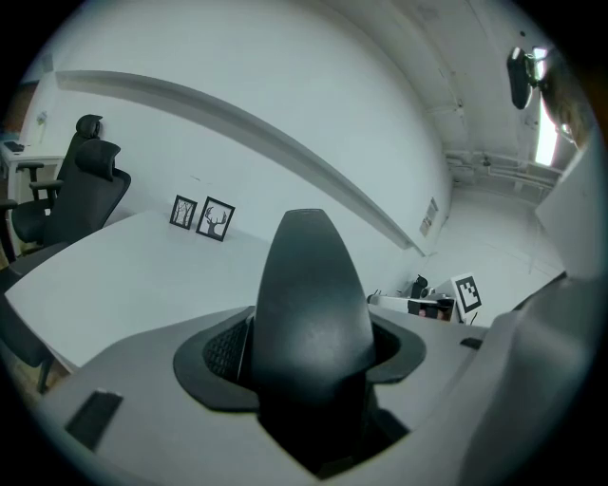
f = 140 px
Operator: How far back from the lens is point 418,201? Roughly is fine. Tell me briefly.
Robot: Roughly 1.43 m from the viewpoint.
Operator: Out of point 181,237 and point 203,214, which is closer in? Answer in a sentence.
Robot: Pretty sure it's point 181,237.
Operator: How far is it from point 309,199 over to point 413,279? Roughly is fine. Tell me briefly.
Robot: About 2.45 m apart.
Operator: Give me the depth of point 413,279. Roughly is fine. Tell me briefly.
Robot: About 2.17 m from the camera.
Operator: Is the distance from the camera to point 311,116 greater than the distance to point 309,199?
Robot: No.
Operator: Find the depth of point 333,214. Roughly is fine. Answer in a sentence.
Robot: The depth is 1.21 m.
